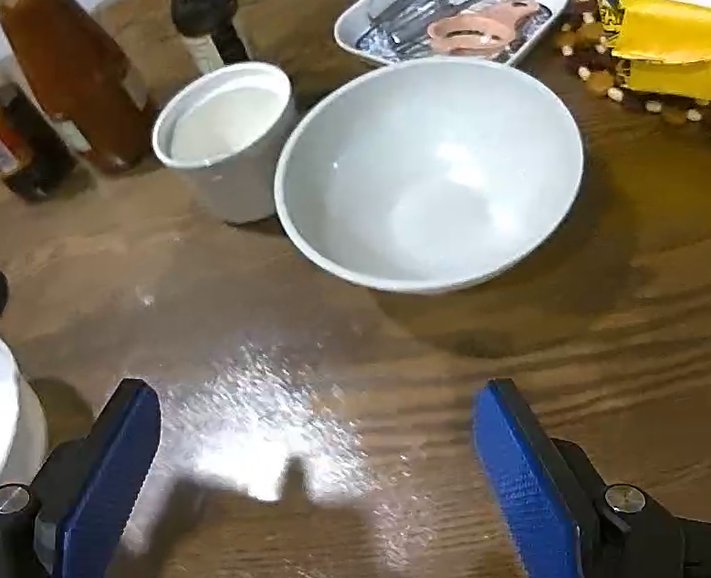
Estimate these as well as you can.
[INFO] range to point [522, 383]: 0.247 m
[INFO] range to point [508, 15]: 0.360 m
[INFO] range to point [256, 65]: 0.318 m
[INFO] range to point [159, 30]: 0.523 m
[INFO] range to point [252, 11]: 0.487 m
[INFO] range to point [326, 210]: 0.284 m
